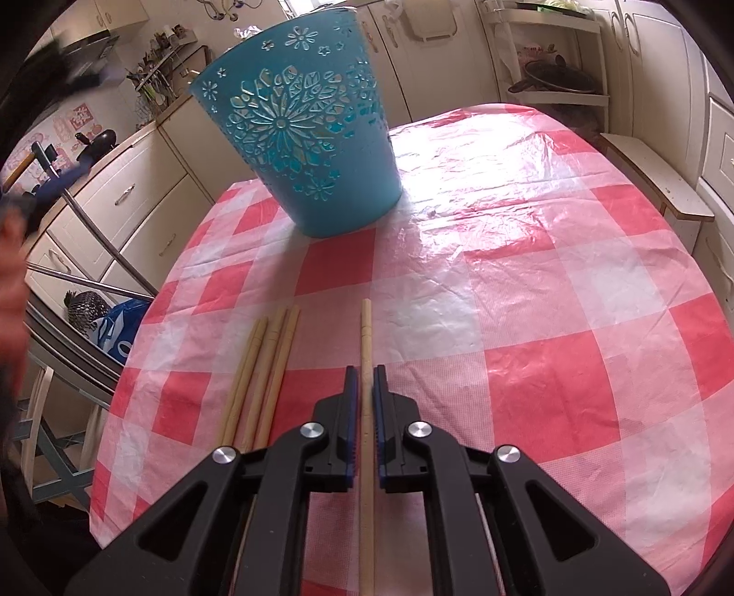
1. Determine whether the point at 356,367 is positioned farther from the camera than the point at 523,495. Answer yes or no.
Yes.
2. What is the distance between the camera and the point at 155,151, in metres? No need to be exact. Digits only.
0.90
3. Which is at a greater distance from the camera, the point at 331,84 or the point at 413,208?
point at 413,208
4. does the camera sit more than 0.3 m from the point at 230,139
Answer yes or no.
No.
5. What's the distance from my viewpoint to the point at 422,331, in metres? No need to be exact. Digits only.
0.14
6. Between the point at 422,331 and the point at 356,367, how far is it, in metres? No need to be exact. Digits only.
0.04
